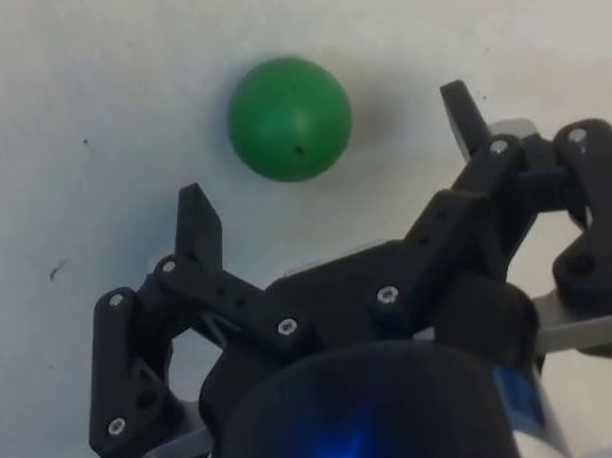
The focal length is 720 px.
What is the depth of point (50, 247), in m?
0.322
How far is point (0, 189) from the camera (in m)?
0.302
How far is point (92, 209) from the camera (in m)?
0.309
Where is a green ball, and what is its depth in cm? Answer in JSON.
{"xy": [290, 119], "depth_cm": 24.1}
